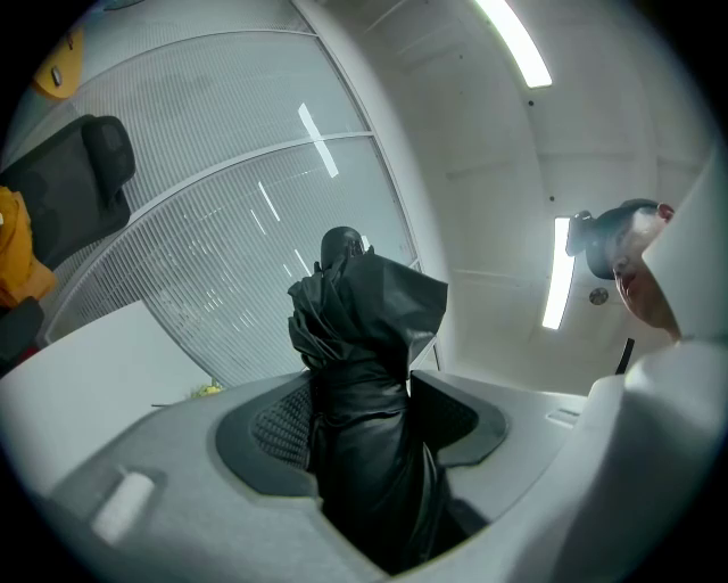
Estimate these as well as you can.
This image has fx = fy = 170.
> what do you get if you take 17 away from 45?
45 minus 17 is 28.
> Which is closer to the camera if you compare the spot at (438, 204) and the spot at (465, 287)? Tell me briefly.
It looks like the spot at (438, 204) is nearer.
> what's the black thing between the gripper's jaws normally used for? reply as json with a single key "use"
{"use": "keeping rain off"}
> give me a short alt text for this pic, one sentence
a fisheye view of a gripper holding a folded black umbrella in a bright white room.
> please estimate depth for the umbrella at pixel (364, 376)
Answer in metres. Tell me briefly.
About 0.08m.
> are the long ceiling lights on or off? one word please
on
